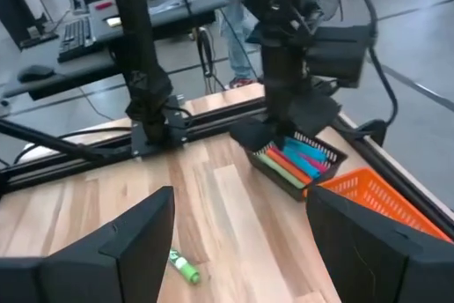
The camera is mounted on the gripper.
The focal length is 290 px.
Fingers closer to the orange basket at [359, 185] or the green marker at [189, 272]?
Options: the green marker | the orange basket
Answer:
the green marker
